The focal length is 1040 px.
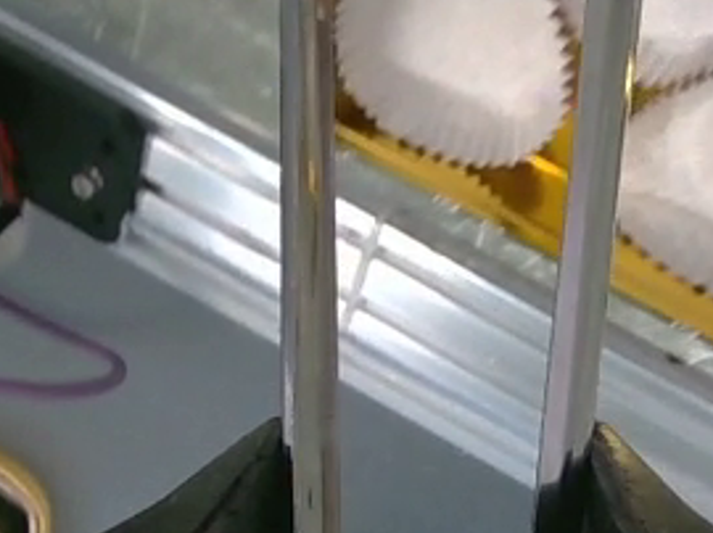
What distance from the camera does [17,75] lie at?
1.449 feet

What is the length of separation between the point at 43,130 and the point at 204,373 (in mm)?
133

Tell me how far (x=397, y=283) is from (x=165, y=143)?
11.2 centimetres

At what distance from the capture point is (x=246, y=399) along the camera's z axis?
1.643 ft

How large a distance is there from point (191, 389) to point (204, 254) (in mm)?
86

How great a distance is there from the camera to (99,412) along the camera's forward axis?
563 mm

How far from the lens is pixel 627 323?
0.38 meters

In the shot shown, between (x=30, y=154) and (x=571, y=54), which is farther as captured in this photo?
(x=30, y=154)

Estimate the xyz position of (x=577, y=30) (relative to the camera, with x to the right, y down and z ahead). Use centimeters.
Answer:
(6.4, -6.8, 29.7)

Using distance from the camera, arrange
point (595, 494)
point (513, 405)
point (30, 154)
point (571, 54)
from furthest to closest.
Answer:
1. point (30, 154)
2. point (513, 405)
3. point (571, 54)
4. point (595, 494)

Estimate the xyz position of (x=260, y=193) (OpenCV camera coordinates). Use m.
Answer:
(-0.038, -0.029, 0.428)

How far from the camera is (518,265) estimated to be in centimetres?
38.8

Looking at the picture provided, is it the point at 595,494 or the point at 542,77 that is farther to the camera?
the point at 542,77

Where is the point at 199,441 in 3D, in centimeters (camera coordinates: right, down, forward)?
(-7.9, 8.9, 53.5)

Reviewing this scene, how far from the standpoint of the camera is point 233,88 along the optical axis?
406 millimetres

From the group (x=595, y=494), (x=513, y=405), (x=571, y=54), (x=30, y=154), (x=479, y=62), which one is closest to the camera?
(x=595, y=494)

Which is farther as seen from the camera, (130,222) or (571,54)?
(130,222)

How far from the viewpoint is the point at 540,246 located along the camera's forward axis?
32.9 centimetres

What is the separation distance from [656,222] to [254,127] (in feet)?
0.54

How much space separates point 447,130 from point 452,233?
2.74 inches

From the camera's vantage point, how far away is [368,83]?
0.34 metres

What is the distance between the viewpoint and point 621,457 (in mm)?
123
